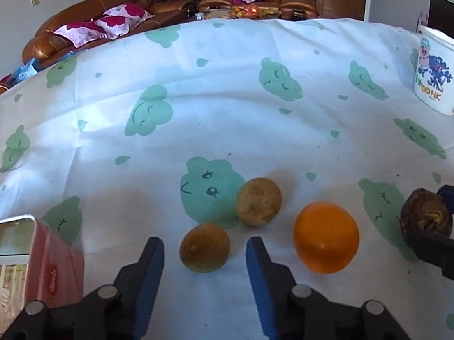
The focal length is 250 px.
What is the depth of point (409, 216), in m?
0.105
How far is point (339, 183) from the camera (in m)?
0.158
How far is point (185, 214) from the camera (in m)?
0.158
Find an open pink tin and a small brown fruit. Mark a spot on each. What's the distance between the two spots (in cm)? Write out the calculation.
Open pink tin: pixel (47, 253), depth ~ 10.7 cm
Small brown fruit: pixel (204, 247), depth ~ 12.1 cm
Difference across the image ~ 8.1 cm
Depth difference = 12.1 - 10.7 = 1.4 cm
Distance = sqrt(difference across the image**2 + depth difference**2) = sqrt(8.1**2 + 1.4**2) = 8.2 cm
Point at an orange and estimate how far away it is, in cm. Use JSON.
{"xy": [327, 237], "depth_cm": 10.7}
